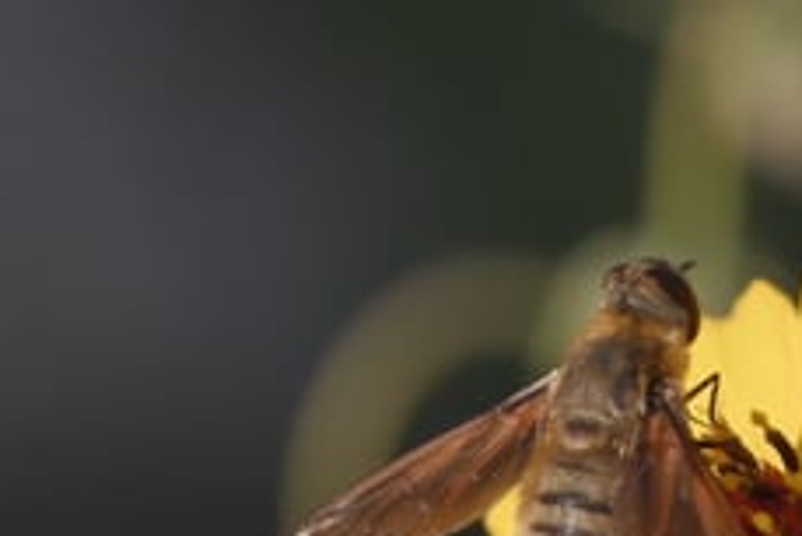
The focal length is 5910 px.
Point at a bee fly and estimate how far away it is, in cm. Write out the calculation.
Location: (579, 495)
Edges: (313, 513), (737, 509)
Size in the image = √((737 - 313)² + (513 - 509)²) = 424 px
Physical size ≈ 1.4 cm
Depth = focal length × physical size / size in the image = 5910 × 1.4 / 424 = 19.5 cm
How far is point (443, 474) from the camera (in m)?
0.206
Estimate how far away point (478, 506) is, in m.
0.207
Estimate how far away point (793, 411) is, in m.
0.205
